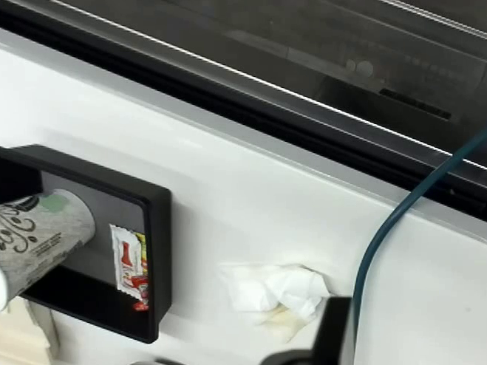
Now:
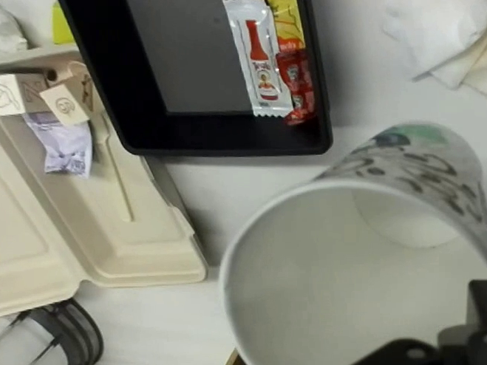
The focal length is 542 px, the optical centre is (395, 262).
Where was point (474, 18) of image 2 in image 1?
[268, 300]
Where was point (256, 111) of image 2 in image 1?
[119, 287]
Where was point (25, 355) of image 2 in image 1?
out of view
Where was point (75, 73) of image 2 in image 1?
out of view
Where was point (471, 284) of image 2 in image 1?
moved
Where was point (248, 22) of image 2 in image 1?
[124, 242]
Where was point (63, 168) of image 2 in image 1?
out of view
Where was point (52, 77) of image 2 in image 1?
out of view
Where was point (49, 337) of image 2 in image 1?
out of view
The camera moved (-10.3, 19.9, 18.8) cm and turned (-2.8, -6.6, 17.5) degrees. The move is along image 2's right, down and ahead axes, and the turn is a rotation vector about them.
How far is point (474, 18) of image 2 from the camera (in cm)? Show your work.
Match in image 1: (268, 300)
Lens distortion: small
Corrected for the turn = (268, 300) rotated by (2.8, 6.6, -17.5) degrees = (345, 300)
Parallax in y = 300 - 18 = 282 px
Pixels from centre = 300 - 262 = 38 px
Depth = (focal length * move down - pixels from centre * move ahead) / parallax = (542 * 19.9 - 38 * 18.8) / 282 = (10785.8 - 714.4) / 282 = 10071.4 / 282 = 35.7 cm
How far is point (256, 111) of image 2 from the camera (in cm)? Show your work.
Match in image 1: (119, 287)
Lens distortion: small
Corrected for the turn = (119, 287) rotated by (2.8, 6.6, -17.5) degrees = (209, 329)
Parallax in y = 329 - 111 = 218 px
Pixels from centre = 329 - 262 = 67 px
Depth = (focal length * move down - pixels from centre * move ahead) / parallax = (542 * 19.9 - 67 * 18.8) / 218 = (10785.8 - 1259.6) / 218 = 9526.2 / 218 = 43.7 cm
